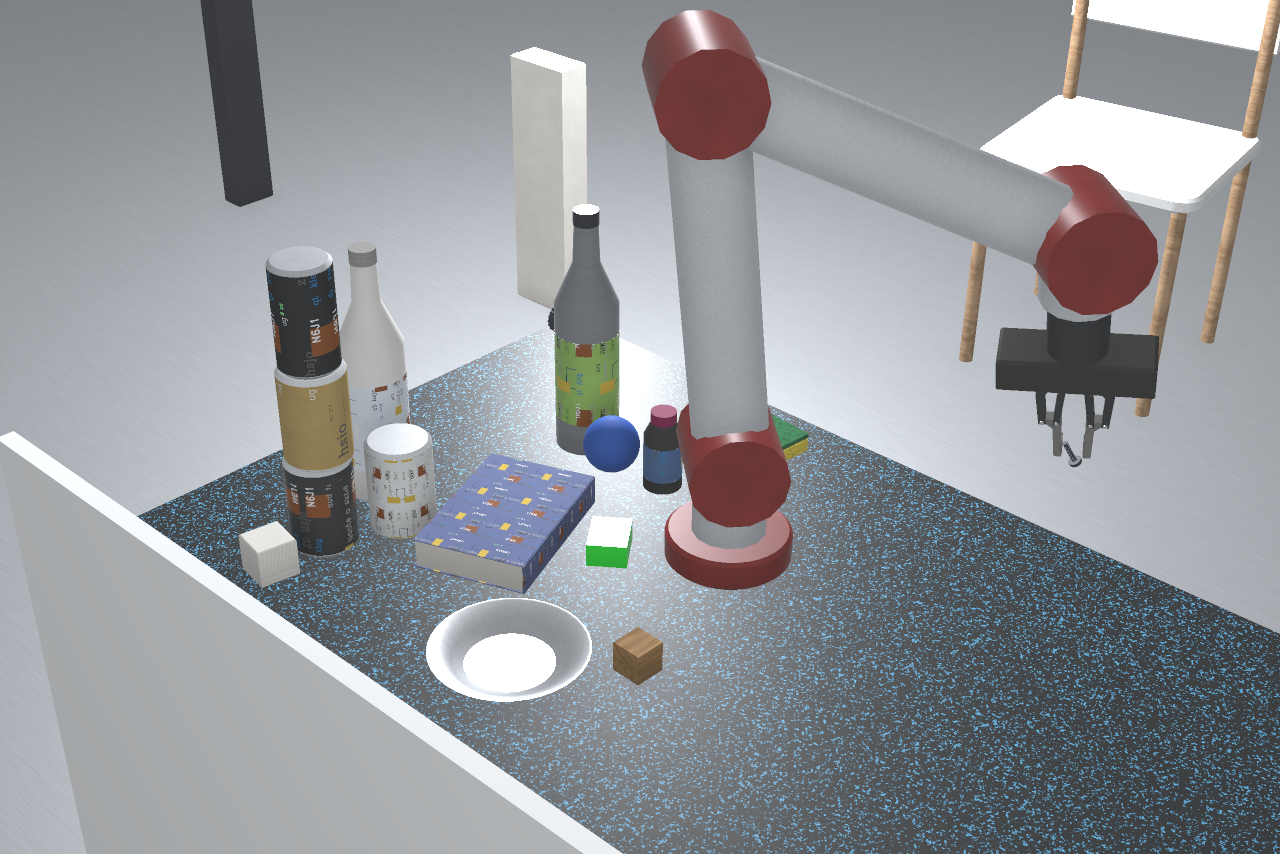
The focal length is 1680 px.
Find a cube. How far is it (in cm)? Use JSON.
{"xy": [269, 554], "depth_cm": 176.0}
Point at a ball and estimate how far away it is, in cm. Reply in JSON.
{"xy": [611, 444], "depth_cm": 193.4}
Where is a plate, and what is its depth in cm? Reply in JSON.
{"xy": [508, 649], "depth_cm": 168.3}
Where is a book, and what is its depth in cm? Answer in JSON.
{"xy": [505, 522], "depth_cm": 182.2}
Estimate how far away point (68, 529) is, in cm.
168.8
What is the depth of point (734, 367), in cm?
167.0
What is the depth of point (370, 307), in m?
1.815
